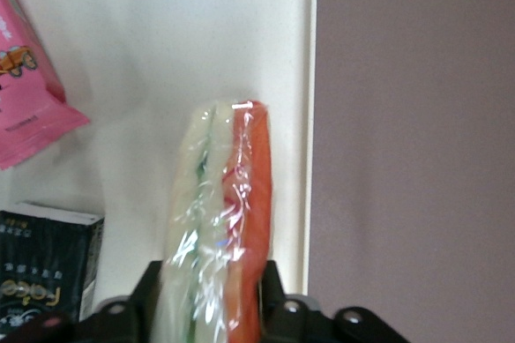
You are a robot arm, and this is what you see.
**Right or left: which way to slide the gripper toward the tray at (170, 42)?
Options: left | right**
left

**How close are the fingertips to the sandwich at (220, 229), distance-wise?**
2.5 cm.

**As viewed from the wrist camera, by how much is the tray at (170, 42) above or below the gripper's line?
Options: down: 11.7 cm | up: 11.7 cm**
up: 11.7 cm

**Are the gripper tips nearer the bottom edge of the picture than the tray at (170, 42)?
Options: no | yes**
yes

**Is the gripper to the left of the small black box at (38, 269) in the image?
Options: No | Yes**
No

